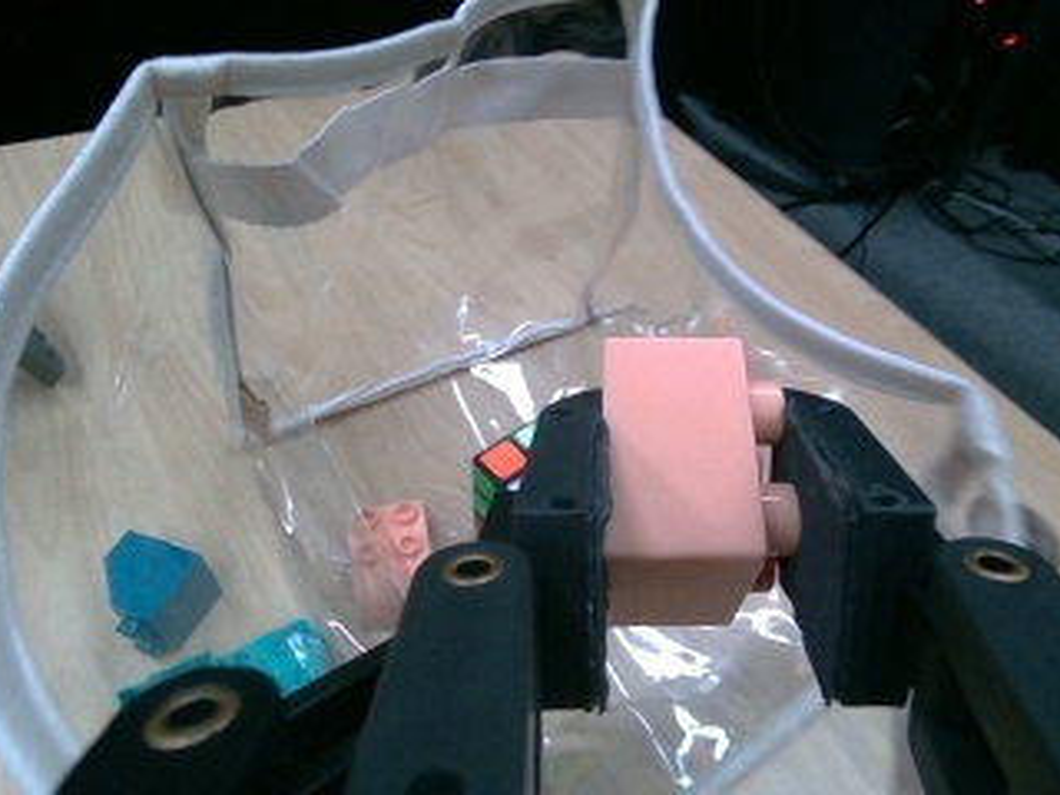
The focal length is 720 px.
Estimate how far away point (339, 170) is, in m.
0.24
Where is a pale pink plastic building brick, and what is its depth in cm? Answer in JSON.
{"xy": [703, 521], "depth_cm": 8.8}
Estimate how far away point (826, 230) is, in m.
1.67
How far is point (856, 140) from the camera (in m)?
1.61
